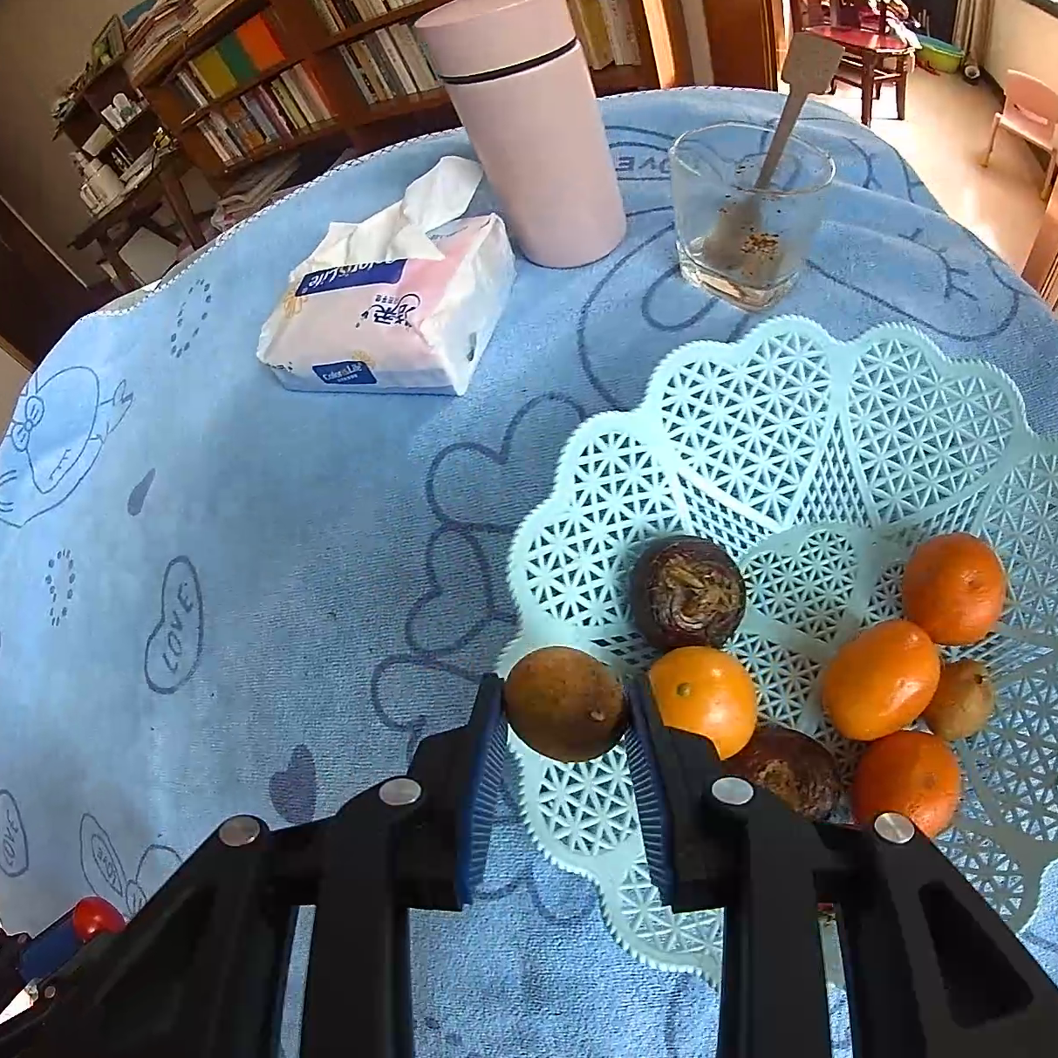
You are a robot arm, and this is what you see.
Q1. To drag the small brown-yellow round fruit at pixel (564, 700) away from the tissue pack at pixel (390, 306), should I pull it leftward in the picture?
A1. no

Q2. Which way, left or right, would the small brown-yellow round fruit at pixel (564, 700) travel in the picture if someone kicked it straight away from the tissue pack?
A2. right

Q3. Which one is the better candidate to cover up the other by being placed over it, the small brown-yellow round fruit at pixel (564, 700) or the tissue pack?
A3. the tissue pack

Q4. Should the photographer's focus distance for the tissue pack be set farther or nearer compared with that for the small brown-yellow round fruit at pixel (564, 700)?
A4. farther

Q5. If a torch held at the camera lights two identical objects, which ends up lit more strongly, the small brown-yellow round fruit at pixel (564, 700) or the tissue pack?
A5. the small brown-yellow round fruit

